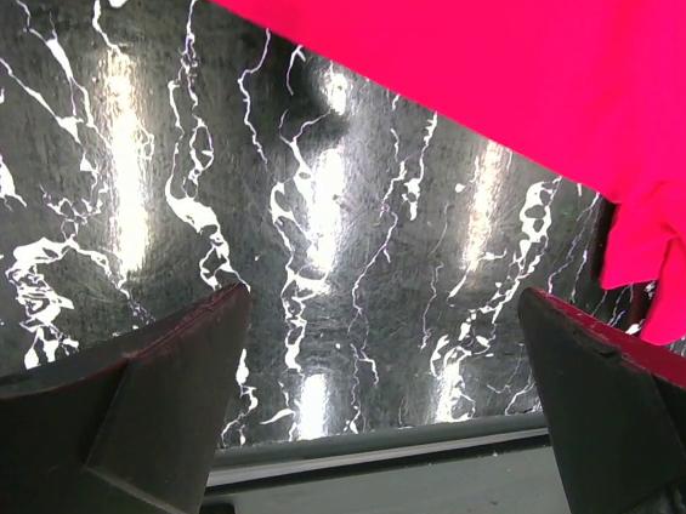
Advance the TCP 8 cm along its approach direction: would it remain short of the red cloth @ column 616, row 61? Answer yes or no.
yes

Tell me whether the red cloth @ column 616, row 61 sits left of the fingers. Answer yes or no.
no

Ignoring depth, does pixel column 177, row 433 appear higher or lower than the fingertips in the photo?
lower

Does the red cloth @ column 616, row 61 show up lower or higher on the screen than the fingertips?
higher

